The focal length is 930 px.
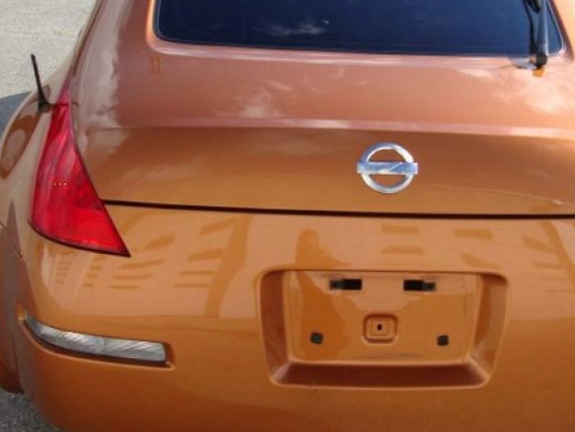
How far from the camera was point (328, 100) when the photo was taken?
7.60 feet

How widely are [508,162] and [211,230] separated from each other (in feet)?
2.33

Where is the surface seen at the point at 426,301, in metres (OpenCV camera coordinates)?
(0.33, 0.20, 2.19)

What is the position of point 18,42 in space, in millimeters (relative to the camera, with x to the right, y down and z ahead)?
(-2188, -1411, 7710)

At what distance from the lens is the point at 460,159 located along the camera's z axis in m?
2.16

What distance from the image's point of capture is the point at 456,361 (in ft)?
7.34

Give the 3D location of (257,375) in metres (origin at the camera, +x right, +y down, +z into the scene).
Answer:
(-0.07, 0.38, 2.21)

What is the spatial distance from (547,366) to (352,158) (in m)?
0.69

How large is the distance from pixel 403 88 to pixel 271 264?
0.60 meters

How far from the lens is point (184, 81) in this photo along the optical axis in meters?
2.41

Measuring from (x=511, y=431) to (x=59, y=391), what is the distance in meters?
1.11

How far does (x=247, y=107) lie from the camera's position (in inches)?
90.2

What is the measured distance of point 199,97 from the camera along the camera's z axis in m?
2.33

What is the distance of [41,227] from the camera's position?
2.31 m

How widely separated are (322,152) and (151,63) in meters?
0.63

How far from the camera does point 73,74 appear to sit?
2690 millimetres

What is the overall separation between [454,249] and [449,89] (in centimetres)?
48

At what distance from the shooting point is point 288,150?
2166 mm

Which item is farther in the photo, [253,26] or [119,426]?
[253,26]

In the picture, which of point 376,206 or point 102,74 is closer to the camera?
point 376,206
